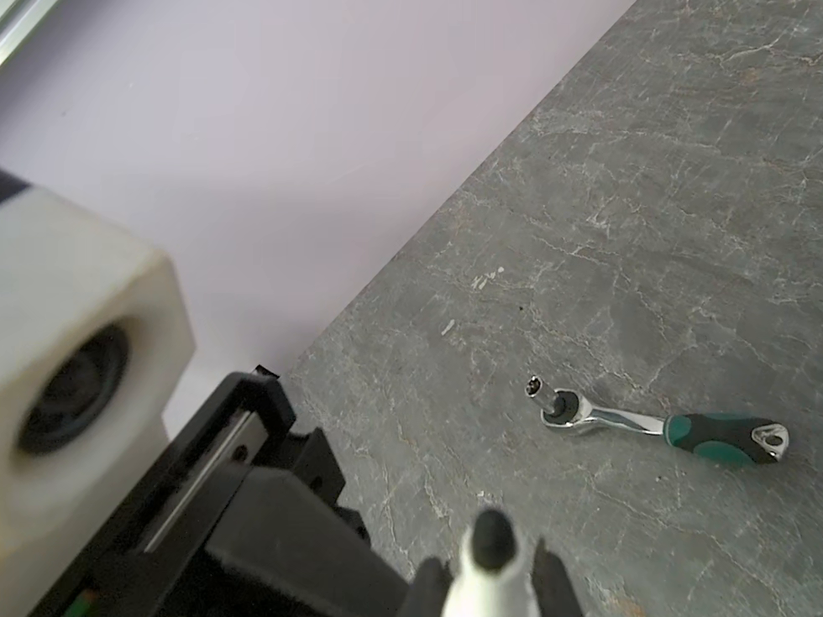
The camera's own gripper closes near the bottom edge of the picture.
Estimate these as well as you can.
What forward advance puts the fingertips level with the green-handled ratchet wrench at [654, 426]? 0.196 m.
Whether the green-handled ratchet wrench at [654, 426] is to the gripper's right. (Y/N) Y.
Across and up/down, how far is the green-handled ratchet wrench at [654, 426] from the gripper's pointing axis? Right 0.103 m, then down 0.141 m.
